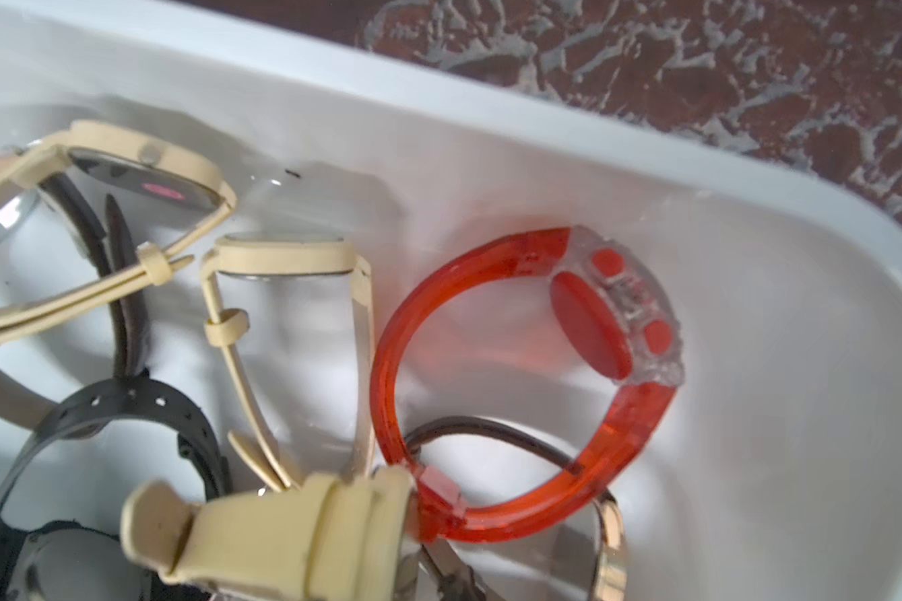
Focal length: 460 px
> In a mirror-image copy of this photo, is the beige watch at (323,259) to the left or right of the cream rubbery watch at (124,158)?
Left.
> If the arm swaps the places of the cream rubbery watch at (124,158) and the beige watch at (323,259), which way does the cream rubbery watch at (124,158) travel in the image, left or right?
Right.
